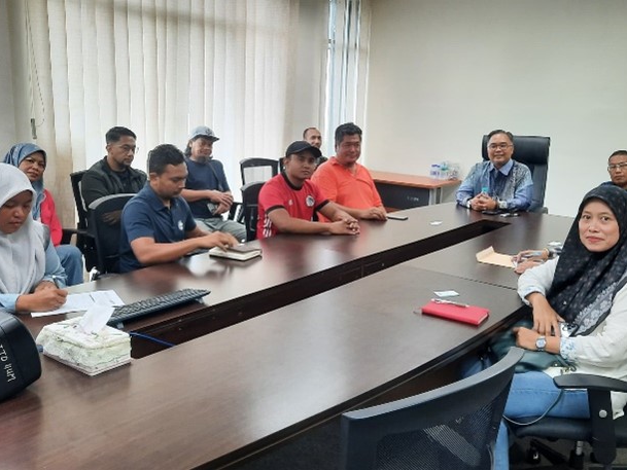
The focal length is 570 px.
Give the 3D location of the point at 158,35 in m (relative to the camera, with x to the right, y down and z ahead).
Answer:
(-1.16, -1.49, 4.28)

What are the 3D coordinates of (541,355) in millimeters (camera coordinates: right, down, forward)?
(732, 387, 1807)

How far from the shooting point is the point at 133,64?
13.7 ft

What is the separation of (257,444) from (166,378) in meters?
0.35

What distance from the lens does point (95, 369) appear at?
4.49 feet

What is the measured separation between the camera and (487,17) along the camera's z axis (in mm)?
5623

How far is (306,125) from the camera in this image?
232 inches

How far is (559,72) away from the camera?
528cm

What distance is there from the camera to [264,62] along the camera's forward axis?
5198 mm

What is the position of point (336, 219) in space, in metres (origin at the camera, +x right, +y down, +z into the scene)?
(0.14, -0.09, 3.43)

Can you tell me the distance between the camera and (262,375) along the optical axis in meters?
1.39

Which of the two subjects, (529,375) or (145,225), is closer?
(529,375)

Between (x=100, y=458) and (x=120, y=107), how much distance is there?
352cm

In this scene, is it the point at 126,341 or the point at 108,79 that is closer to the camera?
the point at 126,341

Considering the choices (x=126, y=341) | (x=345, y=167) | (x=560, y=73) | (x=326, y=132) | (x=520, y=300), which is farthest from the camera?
(x=326, y=132)

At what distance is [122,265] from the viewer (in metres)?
2.69

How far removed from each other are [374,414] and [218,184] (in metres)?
3.88

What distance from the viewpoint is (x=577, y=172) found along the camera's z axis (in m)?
5.32

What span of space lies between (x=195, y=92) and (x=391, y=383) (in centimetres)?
378

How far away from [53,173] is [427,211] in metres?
2.57

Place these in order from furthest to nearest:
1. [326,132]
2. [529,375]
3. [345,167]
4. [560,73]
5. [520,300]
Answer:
[326,132] > [560,73] > [345,167] > [520,300] > [529,375]

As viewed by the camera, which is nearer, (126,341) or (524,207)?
(126,341)

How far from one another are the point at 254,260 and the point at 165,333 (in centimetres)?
78
